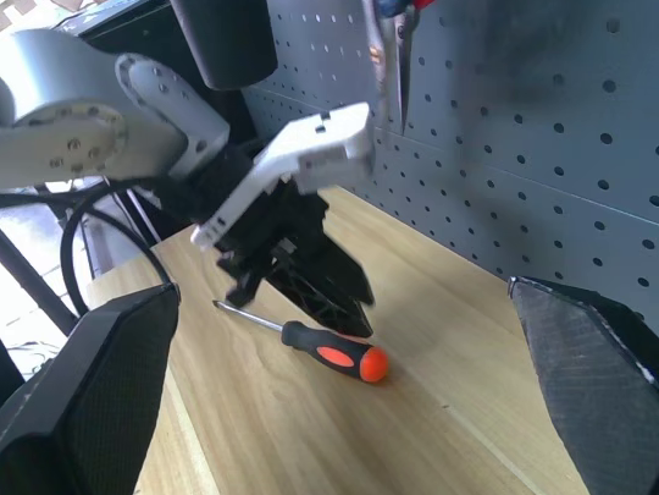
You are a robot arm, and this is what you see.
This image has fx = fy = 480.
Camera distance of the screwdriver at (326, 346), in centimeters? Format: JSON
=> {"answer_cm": 32.1}
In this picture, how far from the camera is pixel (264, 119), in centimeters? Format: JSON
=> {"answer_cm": 66.2}
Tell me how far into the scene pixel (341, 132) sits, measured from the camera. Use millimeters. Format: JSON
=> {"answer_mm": 227}
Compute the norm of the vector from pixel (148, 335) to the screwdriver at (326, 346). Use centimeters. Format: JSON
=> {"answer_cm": 24.5}
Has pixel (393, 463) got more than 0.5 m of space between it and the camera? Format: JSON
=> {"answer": false}
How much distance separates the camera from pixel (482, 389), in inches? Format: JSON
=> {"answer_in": 11.3}
